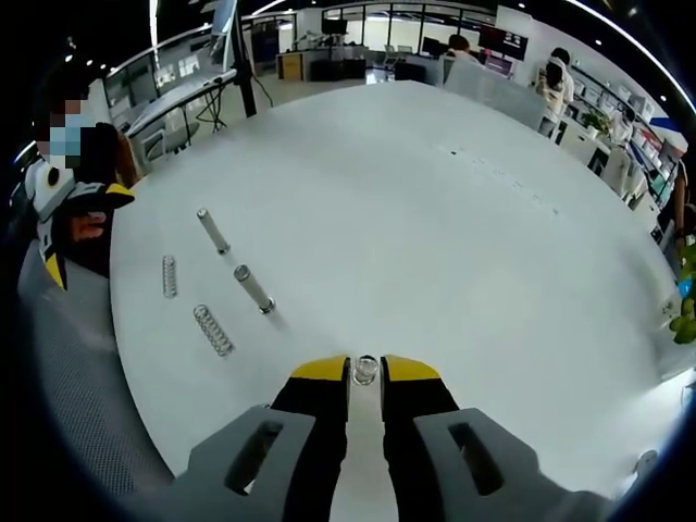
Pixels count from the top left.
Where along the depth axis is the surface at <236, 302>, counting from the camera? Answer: Approx. 189 millimeters.
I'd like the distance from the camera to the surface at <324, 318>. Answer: Approx. 184 millimeters.
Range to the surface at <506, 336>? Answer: Approx. 171 millimeters.
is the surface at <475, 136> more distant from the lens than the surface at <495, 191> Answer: Yes.
